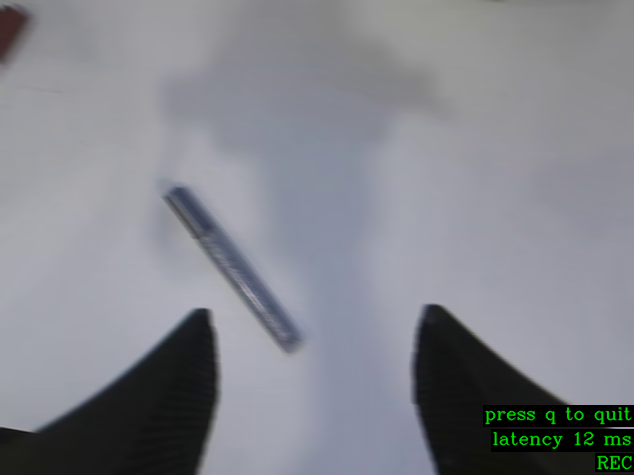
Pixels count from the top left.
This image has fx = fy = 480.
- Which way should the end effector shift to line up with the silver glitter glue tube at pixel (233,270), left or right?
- Left
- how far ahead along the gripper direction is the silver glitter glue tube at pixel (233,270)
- 165 millimetres
